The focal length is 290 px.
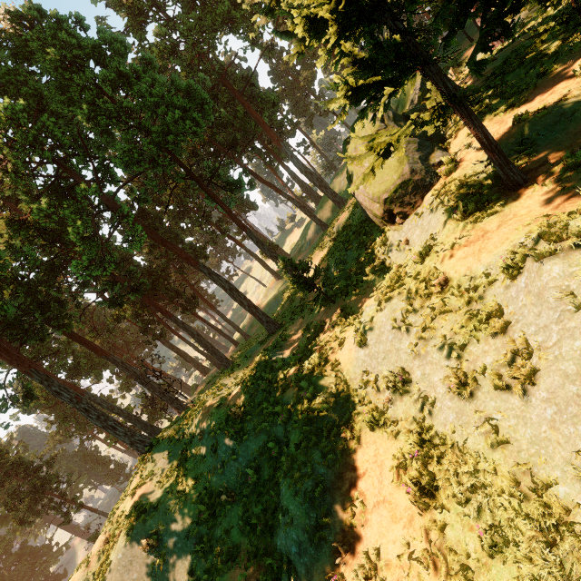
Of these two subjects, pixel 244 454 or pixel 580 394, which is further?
pixel 244 454

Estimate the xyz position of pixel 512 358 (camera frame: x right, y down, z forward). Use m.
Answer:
(3.80, 1.16, 4.97)

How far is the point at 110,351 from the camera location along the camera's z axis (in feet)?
190

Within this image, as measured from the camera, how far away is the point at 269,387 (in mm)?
12867

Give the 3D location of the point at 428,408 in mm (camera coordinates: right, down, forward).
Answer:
(3107, 2638, 6520)

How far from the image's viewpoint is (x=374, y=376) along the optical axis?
8.49 m

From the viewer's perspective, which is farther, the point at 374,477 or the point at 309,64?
the point at 309,64

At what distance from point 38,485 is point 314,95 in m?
83.3

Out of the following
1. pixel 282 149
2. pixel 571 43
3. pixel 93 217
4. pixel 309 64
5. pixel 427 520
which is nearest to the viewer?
pixel 427 520

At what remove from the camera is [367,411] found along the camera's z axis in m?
8.23

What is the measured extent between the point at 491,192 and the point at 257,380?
38.6 ft

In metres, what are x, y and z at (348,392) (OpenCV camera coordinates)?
(1.79, 3.18, 9.04)

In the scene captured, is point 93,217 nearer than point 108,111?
No

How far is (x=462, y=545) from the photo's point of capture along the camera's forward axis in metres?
4.70

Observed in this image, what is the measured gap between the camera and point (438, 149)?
10.9m

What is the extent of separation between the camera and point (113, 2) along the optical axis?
30.0 m

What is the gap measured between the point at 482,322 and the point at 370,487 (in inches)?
184

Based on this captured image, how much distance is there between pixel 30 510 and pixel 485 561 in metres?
59.2

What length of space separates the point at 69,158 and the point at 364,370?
24.5 meters

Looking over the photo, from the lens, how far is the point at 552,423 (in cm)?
415

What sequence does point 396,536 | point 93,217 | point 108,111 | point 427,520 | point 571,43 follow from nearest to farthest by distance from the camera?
1. point 427,520
2. point 396,536
3. point 571,43
4. point 108,111
5. point 93,217

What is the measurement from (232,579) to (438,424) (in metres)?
9.08

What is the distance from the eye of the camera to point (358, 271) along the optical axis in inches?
555
